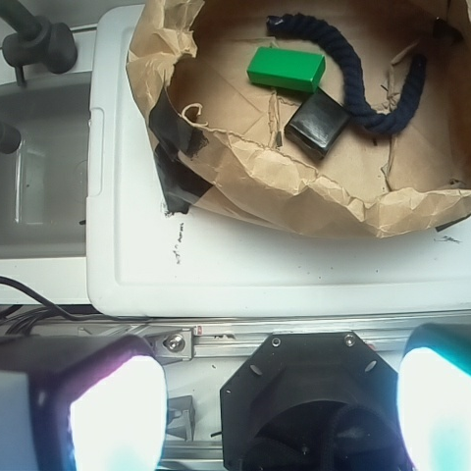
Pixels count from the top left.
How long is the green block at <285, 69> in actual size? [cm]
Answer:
6.3
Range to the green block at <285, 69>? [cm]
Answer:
26.9
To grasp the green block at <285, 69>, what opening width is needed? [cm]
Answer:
3.3
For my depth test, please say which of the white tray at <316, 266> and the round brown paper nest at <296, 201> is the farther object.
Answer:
white tray
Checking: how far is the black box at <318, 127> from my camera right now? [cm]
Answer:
27.0
